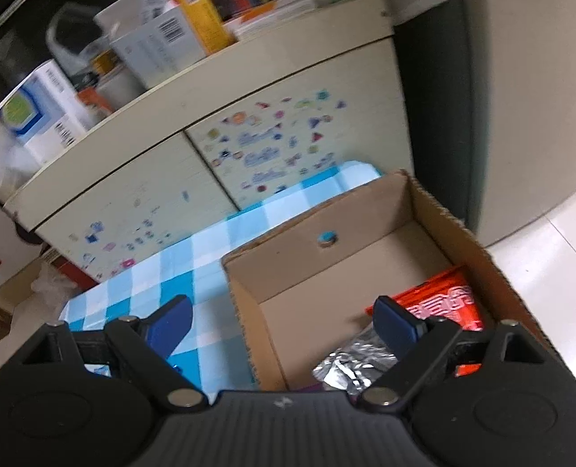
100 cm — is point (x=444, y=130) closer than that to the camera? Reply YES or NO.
YES
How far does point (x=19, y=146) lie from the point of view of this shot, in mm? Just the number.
299
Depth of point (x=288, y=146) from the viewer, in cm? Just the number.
39.8
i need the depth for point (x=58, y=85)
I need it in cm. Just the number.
29.7
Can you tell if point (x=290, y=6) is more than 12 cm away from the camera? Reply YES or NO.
YES
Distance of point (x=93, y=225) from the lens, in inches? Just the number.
15.5
